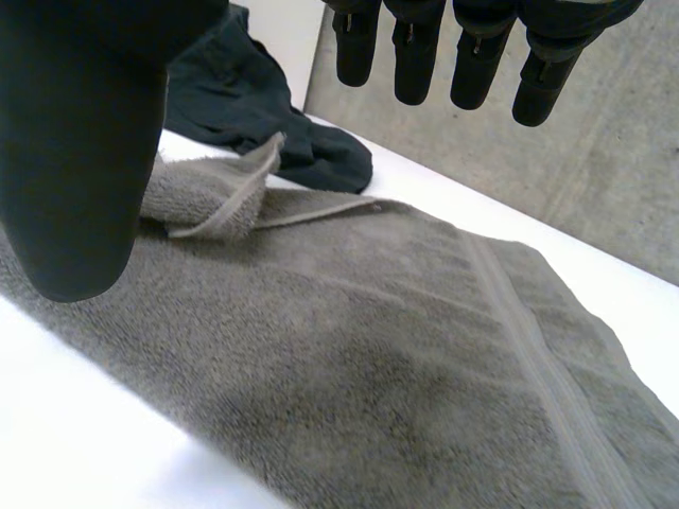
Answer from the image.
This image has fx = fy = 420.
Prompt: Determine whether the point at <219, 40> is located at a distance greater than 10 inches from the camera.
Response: yes

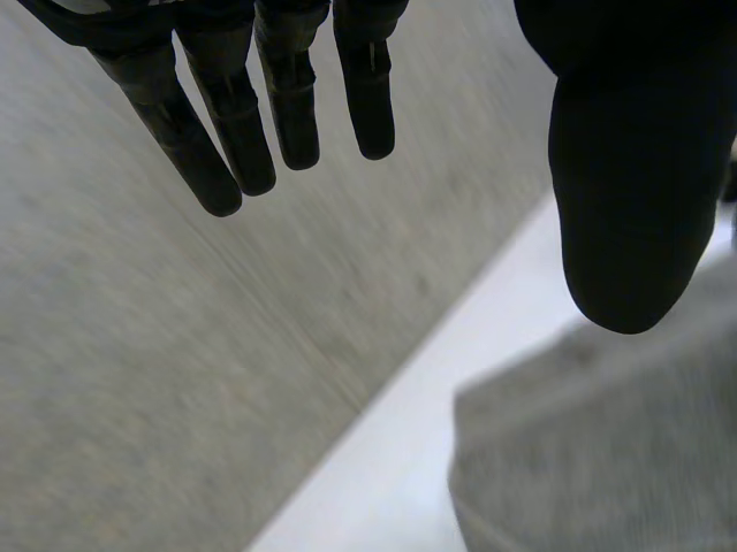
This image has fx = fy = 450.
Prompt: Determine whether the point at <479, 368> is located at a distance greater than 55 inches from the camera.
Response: no

